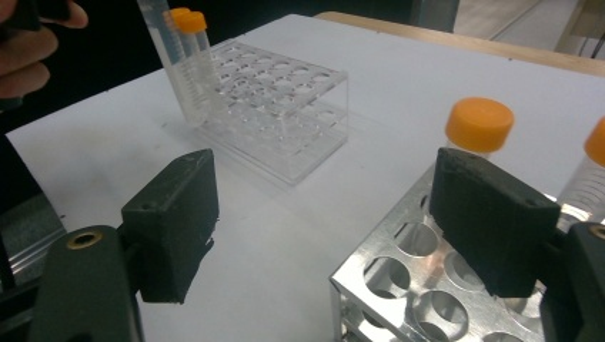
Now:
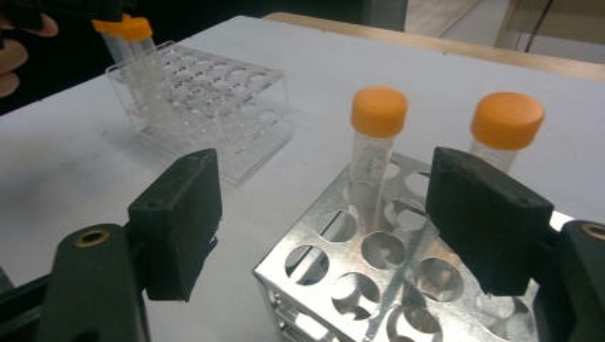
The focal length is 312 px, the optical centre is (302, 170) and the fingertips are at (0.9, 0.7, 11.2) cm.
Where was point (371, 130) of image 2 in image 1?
[470, 143]
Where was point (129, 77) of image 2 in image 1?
[186, 71]
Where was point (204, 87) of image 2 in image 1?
[267, 86]
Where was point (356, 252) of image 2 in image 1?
[438, 268]
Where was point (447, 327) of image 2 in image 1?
out of view
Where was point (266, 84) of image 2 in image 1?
[330, 86]
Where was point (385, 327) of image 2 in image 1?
out of view
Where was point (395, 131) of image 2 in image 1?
[497, 146]
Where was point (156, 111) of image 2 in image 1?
[216, 107]
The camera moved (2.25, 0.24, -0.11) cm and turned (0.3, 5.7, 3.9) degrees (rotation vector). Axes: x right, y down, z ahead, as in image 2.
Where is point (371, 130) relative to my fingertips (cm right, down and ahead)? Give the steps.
Same point in image 1: (470, 143)
Lens distortion: small
Without the rotation = (470, 143) rotated by (-0.3, -5.7, -3.9) degrees = (430, 136)
Disparity in x = 430 − 371 = 59 px
Pixels from centre = 430 − 302 = 128 px
Depth = (focal length × move right − pixels from centre × move ahead) / disparity = (312 × 2.25 − 128 × (-0.11)) / 59 = (702 − (-14.08)) / 59 = 716.08 / 59 = 12.1 cm
Right of the camera = (x − centre x) × depth / focal length = (371 − 302) × 12.1 / 312 = 2.7 cm
Down from the camera = (y − centre y) × depth / focal length = (130 − 170) × 12.1 / 312 = -1.6 cm
From the fingertips = (right, down, depth) − fingertips = (2.7, -1.6, 12.1) − (0.9, 0.7, 11.2) = (1.8, -2.3, 0.9) cm
Between the fingers? no
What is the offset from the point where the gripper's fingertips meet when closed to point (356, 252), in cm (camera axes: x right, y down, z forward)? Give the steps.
Same point in image 1: (438, 268)
Lens distortion: small
Without the rotation = (438, 268) rotated by (-0.3, -5.7, -3.9) degrees = (409, 258)
Disparity in x = 409 − 356 = 53 px
Pixels from centre = 409 − 302 = 107 px
Depth = (focal length × move right − pixels from centre × move ahead) / disparity = (312 × 2.25 − 107 × (-0.11)) / 53 = (702 − (-11.77)) / 53 = 713.77 / 53 = 13.5 cm
Right of the camera = (x − centre x) × depth / focal length = (356 − 302) × 13.5 / 312 = 2.3 cm
Down from the camera = (y − centre y) × depth / focal length = (252 − 170) × 13.5 / 312 = 3.5 cm
From the fingertips = (right, down, depth) − fingertips = (2.3, 3.5, 13.5) − (0.9, 0.7, 11.2) = (1.4, 2.8, 2.3) cm
Between the fingers? no
